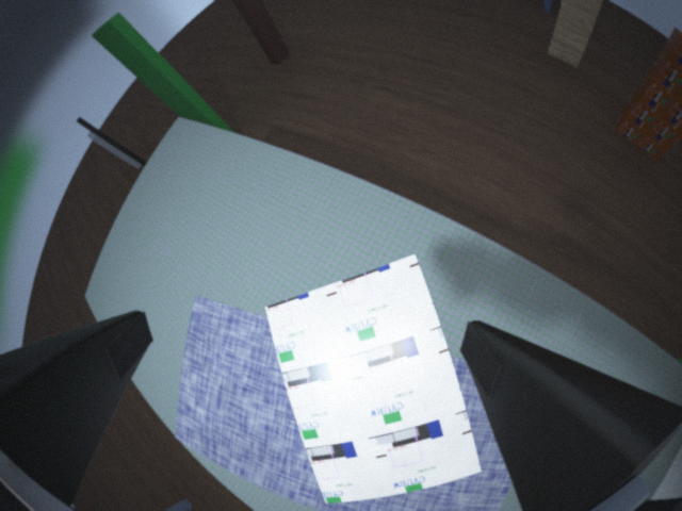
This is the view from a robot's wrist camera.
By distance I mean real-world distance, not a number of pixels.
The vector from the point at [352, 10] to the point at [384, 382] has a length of 272cm.
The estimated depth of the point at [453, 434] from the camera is 27cm.
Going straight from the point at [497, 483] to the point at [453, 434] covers 11cm.
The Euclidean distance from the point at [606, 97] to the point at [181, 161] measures 235cm.
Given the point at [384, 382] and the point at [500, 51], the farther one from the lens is the point at [500, 51].
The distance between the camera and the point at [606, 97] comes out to 107cm.
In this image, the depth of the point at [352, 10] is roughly 180cm.
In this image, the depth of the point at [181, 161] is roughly 51cm.
